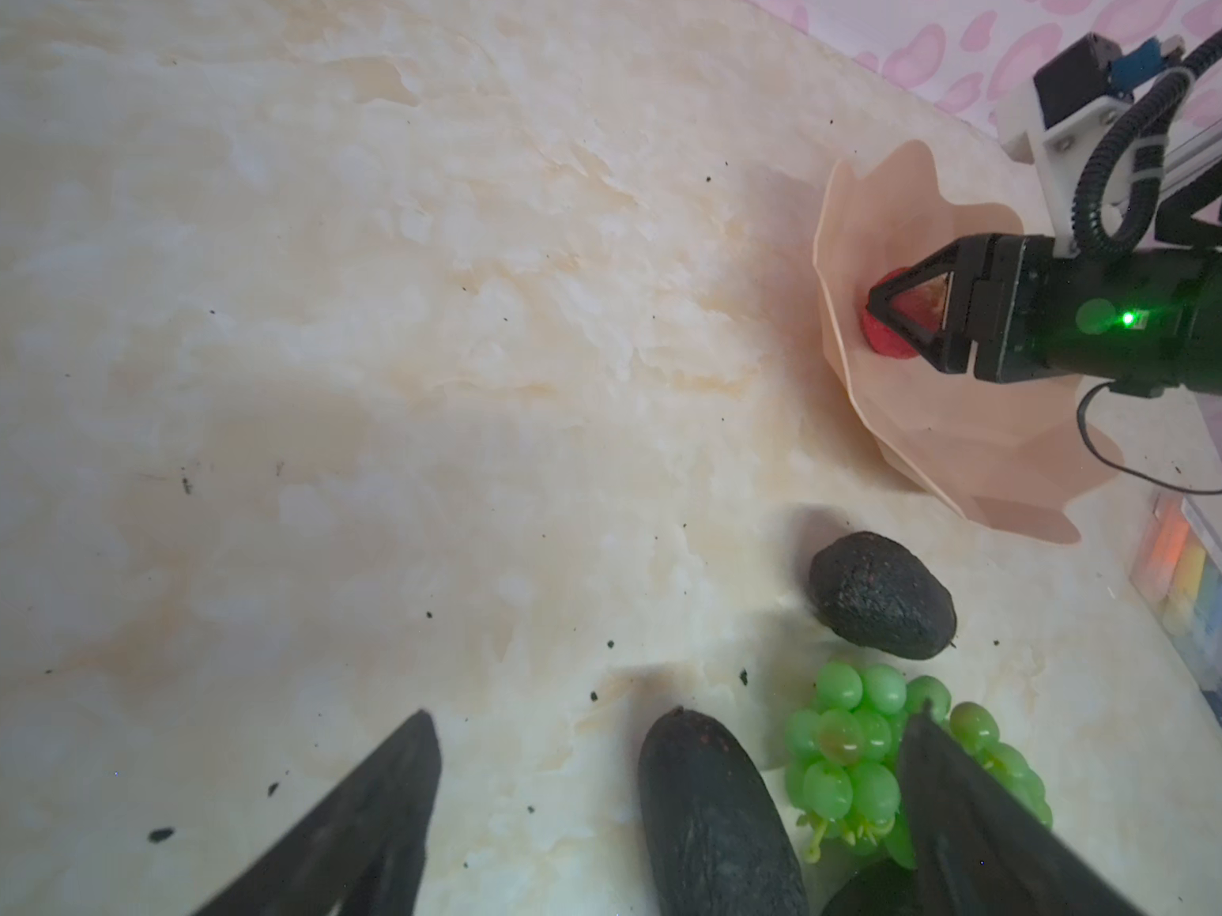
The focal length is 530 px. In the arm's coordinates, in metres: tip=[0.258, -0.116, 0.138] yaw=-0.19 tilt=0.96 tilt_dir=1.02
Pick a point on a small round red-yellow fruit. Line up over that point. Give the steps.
Small round red-yellow fruit: pixel (884, 336)
Spot straight below the gripper: (506, 716)
Gap right in the picture ≈ 0.217 m
Gap up in the picture ≈ 0.206 m
Picture right, in the arm's axes = (cos(yaw), sin(yaw)) = (cos(-0.19), sin(-0.19)) = (0.982, -0.189)
Picture up, in the arm's axes = (-sin(yaw), cos(yaw)) = (0.189, 0.982)
Move = gap right × picture right + gap up × picture up = 0.217 × (0.982, -0.189) + 0.206 × (0.189, 0.982) = (0.252, 0.161) m
Target = tip + move = (0.258, -0.116) + (0.252, 0.161) = (0.510, 0.045) m
Length of the move = √(0.252² + 0.161²) = 0.299 m
Lined up before moving (within 0.02 m)? 0.299 ≥ 0.02, so no
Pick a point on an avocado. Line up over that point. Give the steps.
Avocado: pixel (714, 812)
Spot straight below the gripper: (506, 716)
Gap right in the picture ≈ 0.065 m
Gap up in the picture ≈ -0.028 m
Picture right, in the arm's axes = (cos(yaw), sin(yaw)) = (cos(-0.19), sin(-0.19)) = (0.982, -0.189)
Picture up, in the arm's axes = (-sin(yaw), cos(yaw)) = (0.189, 0.982)
Move = gap right × picture right + gap up × picture up = 0.065 × (0.982, -0.189) + (-0.028) × (0.189, 0.982) = (0.059, -0.040) m
Target = tip + move = (0.258, -0.116) + (0.059, -0.040) = (0.317, -0.156) m
Length of the move = √(0.059² + (-0.040)²) = 0.071 m
Lined up before moving (within 0.02 m)? 0.071 ≥ 0.02, so no
